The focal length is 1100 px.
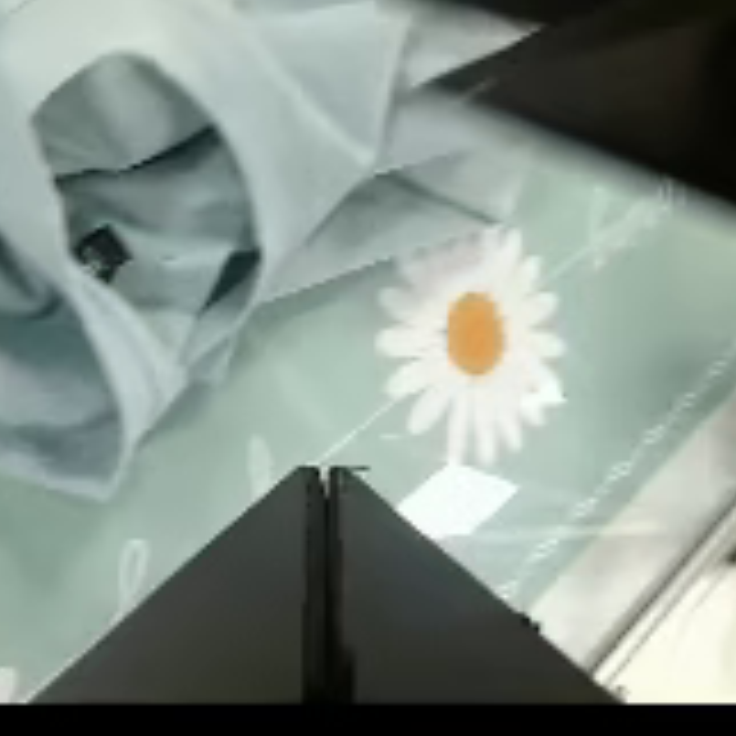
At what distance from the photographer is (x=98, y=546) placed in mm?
391

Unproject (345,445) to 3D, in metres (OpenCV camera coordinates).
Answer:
(-0.010, 0.033, 0.463)

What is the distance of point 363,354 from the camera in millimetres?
470

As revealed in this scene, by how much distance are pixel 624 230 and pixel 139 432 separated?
0.31 m

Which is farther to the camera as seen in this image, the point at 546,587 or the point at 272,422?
the point at 546,587

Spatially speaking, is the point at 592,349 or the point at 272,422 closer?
the point at 272,422

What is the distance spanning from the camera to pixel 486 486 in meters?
0.52

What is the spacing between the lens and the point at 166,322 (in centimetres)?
40.8

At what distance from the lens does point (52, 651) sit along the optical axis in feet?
1.24

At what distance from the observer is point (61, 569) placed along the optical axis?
1.252ft

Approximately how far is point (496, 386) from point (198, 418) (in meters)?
0.16

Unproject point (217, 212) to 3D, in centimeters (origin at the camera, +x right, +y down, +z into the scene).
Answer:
(-5.5, -5.7, 40.2)

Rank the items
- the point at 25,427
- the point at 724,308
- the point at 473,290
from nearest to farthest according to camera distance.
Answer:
the point at 25,427 → the point at 473,290 → the point at 724,308

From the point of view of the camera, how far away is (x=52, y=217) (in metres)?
0.33

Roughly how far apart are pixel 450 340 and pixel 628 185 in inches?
6.28

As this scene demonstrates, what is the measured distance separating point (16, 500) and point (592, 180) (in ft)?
1.12

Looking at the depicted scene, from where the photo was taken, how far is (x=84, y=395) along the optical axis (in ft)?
1.27

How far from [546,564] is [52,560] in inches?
10.02

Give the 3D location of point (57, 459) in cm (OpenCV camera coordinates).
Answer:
(-10.8, 3.2, 38.1)

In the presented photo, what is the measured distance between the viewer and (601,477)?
56.8 centimetres

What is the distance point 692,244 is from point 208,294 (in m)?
0.33

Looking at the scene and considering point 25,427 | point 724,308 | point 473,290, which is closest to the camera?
point 25,427
